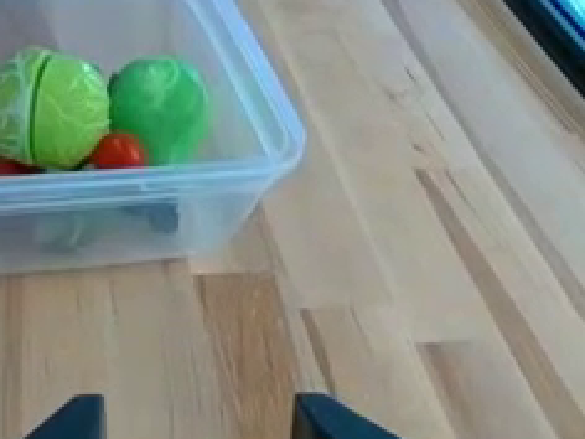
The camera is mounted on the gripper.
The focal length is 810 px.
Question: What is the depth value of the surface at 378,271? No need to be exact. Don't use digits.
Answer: thirty-eight centimetres

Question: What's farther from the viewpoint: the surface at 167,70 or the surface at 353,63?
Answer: the surface at 353,63

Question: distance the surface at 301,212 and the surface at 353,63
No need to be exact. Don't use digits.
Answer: fourteen centimetres

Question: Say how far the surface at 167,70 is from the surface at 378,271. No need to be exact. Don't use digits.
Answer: thirteen centimetres

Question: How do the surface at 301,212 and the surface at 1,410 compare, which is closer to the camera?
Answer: the surface at 1,410

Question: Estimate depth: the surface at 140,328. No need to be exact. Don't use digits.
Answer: thirty-two centimetres

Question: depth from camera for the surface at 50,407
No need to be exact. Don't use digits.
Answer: twenty-eight centimetres

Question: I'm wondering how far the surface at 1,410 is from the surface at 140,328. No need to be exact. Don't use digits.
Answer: seven centimetres

